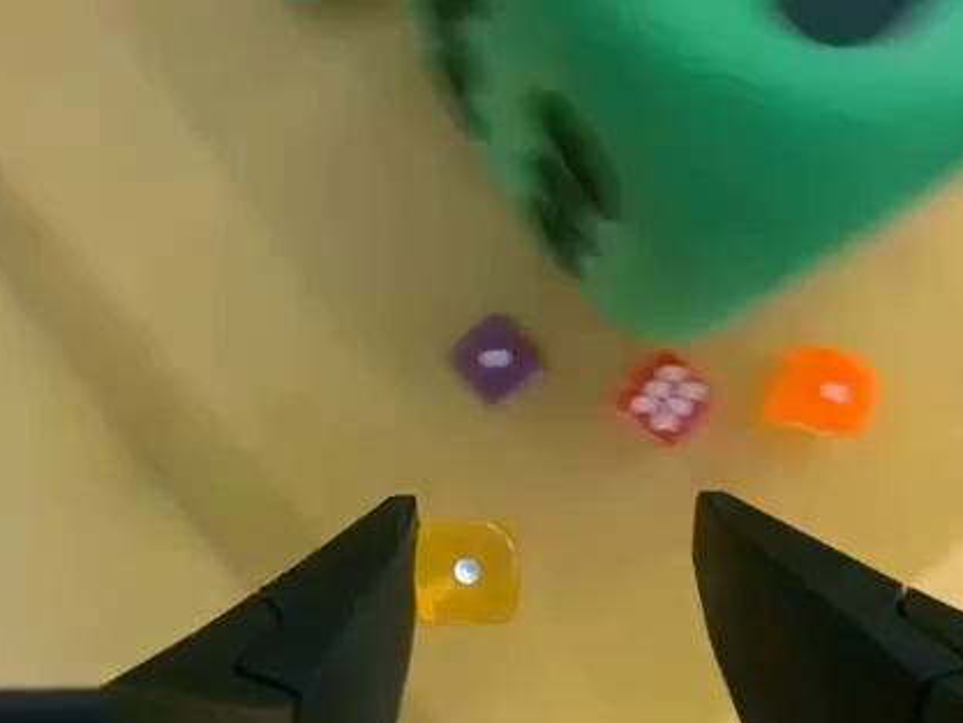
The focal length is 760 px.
Compute the distance from the fingertips to the bright green die located at (714,132). (Unit: cm) Leave out the unit.
Answer:
5.9
Measure how far the small purple die located at (497,359) is from the gripper's fingertips. (Unit: cm) Leave out the unit.
Answer:
4.7
What left-right shift would put the TCP in line with the tiny yellow die located at (472,543), in cm? Leave out the unit. Count left as positive.
Answer:
1.7
From the tips of the fingers, how far forward along the approach axis is the tiny yellow die located at (472,543), in cm? Leave out the unit.
Answer:
3.4
